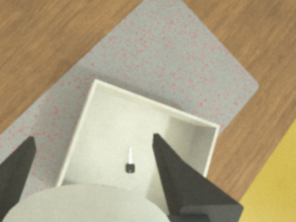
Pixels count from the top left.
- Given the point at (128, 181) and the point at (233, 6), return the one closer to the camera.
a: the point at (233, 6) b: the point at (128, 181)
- b: the point at (128, 181)
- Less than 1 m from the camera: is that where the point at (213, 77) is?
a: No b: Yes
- b: Yes
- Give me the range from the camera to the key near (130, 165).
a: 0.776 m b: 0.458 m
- b: 0.458 m
